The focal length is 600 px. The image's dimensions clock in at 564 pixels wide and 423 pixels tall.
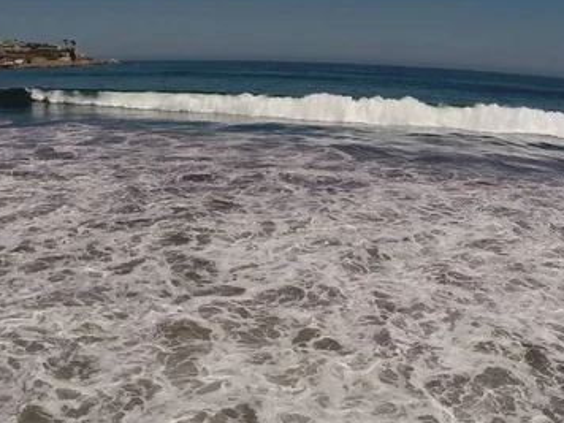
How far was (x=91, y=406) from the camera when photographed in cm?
643

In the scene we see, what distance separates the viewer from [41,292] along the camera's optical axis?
29.5ft

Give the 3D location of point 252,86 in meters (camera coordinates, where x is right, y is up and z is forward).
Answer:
(-2.84, 11.95, 56.64)

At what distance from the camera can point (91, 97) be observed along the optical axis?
41651 millimetres

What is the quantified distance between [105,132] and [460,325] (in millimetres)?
19502

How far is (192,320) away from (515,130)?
28.1 m

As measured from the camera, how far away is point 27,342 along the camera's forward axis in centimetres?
756

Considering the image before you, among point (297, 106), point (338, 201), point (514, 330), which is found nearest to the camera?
point (514, 330)

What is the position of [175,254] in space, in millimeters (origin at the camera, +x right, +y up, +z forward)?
(-1975, -787, 10859)

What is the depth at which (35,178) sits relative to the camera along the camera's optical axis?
15.7 metres

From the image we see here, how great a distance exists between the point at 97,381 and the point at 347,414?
2.90 metres

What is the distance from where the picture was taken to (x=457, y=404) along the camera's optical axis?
701 centimetres

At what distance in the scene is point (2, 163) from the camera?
57.0 feet

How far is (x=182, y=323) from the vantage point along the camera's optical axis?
27.3 ft

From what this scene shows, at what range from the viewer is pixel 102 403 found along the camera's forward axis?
651cm

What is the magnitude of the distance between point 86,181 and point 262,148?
8.01m

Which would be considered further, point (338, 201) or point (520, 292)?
point (338, 201)

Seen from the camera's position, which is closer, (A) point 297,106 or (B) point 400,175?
(B) point 400,175

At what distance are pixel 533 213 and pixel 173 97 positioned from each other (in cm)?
2888

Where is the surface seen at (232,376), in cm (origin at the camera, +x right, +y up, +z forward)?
(-61, -198, 717)

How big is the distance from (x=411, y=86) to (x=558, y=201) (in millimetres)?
48598

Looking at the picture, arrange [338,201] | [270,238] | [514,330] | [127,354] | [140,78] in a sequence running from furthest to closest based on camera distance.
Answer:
1. [140,78]
2. [338,201]
3. [270,238]
4. [514,330]
5. [127,354]

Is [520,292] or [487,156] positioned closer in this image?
[520,292]
